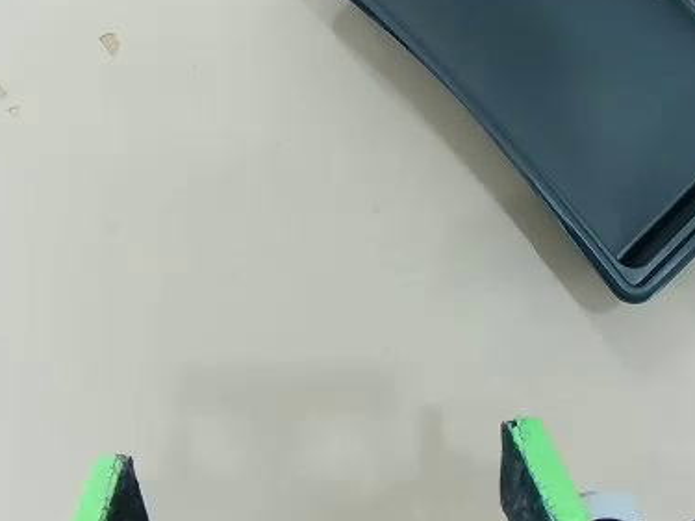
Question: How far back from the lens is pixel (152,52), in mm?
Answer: Looks like 273 mm.

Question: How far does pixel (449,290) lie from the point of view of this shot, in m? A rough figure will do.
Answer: About 0.25 m from the camera.

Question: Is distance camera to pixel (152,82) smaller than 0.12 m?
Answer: No

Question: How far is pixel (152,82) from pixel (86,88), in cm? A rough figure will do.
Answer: ~3 cm

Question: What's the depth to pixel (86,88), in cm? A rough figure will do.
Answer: Maybe 27 cm.

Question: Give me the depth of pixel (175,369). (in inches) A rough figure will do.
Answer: Roughly 10 in.

